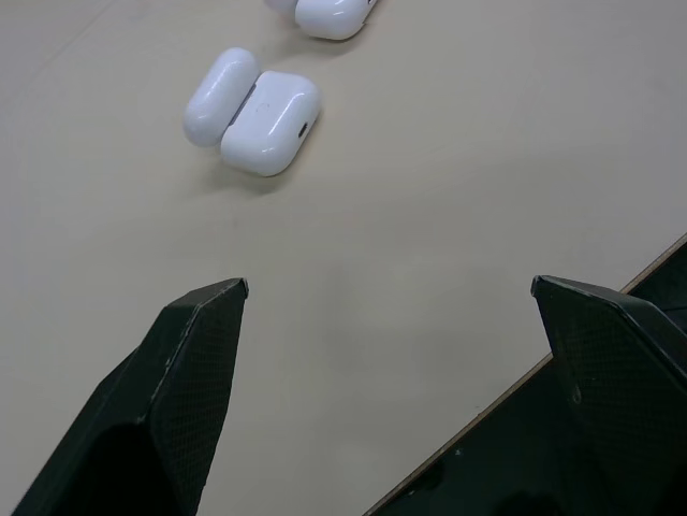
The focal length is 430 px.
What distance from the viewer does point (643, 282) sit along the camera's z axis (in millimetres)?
136

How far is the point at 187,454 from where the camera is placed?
0.213 ft

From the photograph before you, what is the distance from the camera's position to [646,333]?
65 mm

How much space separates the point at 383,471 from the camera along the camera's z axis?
0.450ft

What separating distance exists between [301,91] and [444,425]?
15.4 cm

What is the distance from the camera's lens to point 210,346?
0.249 ft

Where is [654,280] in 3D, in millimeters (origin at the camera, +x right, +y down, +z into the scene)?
(102, 6, 136)

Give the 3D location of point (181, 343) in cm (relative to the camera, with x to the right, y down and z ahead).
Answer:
(-2.4, 1.3, 6.5)

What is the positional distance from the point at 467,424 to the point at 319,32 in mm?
198

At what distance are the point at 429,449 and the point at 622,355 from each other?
0.084 metres

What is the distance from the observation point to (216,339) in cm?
7.9

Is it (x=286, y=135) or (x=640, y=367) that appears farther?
(x=286, y=135)

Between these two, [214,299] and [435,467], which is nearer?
[214,299]

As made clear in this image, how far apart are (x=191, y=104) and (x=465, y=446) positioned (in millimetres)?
180

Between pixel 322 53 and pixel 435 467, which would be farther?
pixel 322 53

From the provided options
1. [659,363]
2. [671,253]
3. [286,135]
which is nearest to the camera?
[659,363]

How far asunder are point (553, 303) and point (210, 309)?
0.072 meters

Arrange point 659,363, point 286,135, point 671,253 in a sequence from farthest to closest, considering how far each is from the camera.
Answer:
point 286,135, point 671,253, point 659,363

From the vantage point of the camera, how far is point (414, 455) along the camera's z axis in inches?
5.41

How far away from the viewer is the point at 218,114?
7.62 inches

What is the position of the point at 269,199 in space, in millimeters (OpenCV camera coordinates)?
(-34, -30, 203)

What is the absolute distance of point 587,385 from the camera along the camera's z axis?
0.255ft

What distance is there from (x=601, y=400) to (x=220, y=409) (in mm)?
69
